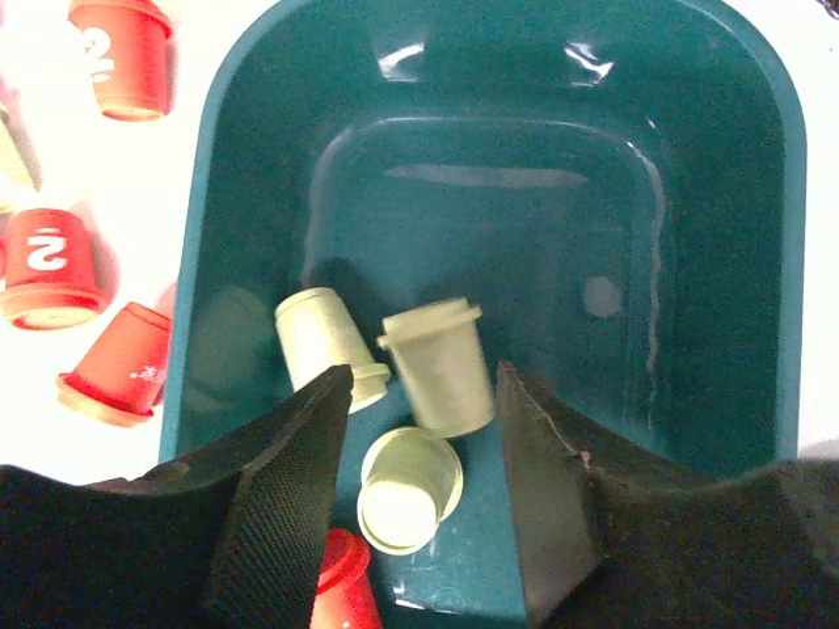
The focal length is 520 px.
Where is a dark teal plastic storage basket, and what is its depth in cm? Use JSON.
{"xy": [581, 167], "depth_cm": 19.5}
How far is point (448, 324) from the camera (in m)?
0.167
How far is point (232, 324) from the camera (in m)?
0.165
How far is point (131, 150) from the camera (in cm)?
21.8
